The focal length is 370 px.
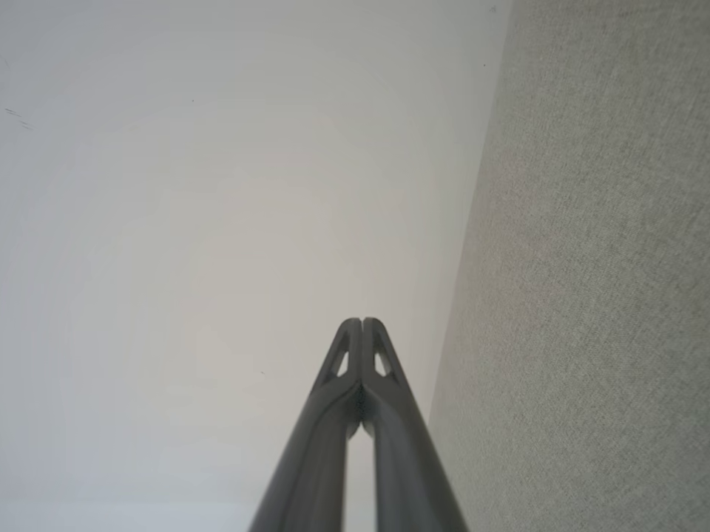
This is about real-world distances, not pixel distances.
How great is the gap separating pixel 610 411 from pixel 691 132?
126 mm

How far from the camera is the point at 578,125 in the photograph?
194 millimetres

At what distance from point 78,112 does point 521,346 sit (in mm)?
560

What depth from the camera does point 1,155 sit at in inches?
17.84

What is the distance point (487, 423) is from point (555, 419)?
11.0 cm

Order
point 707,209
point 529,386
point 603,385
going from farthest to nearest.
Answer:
1. point 529,386
2. point 603,385
3. point 707,209

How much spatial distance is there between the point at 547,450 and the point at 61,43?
623 millimetres

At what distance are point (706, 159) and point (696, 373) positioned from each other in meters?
0.078

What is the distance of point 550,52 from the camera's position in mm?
225

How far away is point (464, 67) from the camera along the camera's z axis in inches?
19.55

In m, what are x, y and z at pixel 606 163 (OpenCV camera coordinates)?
(0.122, -0.050, 0.173)

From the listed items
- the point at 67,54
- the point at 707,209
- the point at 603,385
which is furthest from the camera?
the point at 67,54

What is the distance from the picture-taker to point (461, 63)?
1.622 feet

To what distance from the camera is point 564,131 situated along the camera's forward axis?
0.206 m

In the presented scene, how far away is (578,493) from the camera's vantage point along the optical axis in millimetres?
192

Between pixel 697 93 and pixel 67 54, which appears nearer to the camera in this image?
pixel 697 93

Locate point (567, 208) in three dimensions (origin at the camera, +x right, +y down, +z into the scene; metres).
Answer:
(0.120, -0.032, 0.202)

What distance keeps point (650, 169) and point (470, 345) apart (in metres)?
0.251

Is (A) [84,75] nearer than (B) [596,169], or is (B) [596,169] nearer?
(B) [596,169]

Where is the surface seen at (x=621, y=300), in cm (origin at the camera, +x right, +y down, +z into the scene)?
(12.1, 1.6, 16.2)

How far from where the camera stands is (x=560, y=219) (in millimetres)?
209

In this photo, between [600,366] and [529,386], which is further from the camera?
[529,386]

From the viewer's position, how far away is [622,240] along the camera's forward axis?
16.2 centimetres
